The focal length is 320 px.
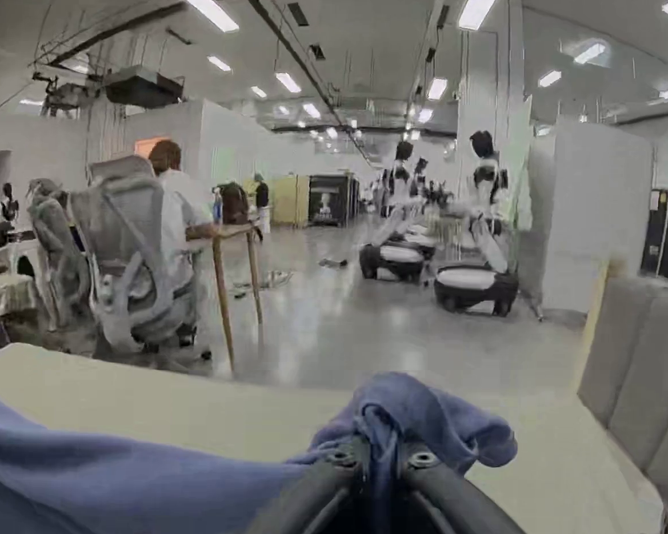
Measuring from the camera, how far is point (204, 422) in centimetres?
61.6

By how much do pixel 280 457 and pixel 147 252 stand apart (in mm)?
1007

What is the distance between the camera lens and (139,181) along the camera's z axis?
108.1 centimetres

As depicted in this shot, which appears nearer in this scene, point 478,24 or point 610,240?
point 610,240

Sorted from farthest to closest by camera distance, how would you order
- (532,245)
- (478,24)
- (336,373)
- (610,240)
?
(478,24) → (532,245) → (610,240) → (336,373)

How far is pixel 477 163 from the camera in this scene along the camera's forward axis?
2433 millimetres

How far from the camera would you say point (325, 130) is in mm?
7099

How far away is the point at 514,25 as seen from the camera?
410.1cm

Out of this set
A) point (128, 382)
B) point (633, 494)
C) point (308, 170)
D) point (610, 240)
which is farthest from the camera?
point (308, 170)

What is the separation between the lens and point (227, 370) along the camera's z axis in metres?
1.72

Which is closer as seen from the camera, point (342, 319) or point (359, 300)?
point (342, 319)

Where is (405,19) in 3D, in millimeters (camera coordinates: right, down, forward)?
(1104, -4708, 4934)

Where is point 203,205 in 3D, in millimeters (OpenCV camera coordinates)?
(-632, -300, 1491)

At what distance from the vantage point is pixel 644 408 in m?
0.38

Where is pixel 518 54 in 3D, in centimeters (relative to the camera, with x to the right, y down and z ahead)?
(293.9, -378.6, 424.8)

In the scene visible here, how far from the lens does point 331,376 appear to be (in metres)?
1.69

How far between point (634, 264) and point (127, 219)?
3514mm

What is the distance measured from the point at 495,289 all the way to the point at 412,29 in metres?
5.65

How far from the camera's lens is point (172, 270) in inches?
51.50

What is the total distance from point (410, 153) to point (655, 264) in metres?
3.26

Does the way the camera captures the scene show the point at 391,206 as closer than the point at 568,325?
No

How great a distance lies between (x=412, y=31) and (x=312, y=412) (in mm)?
6929

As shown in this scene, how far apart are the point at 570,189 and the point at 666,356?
7.713ft
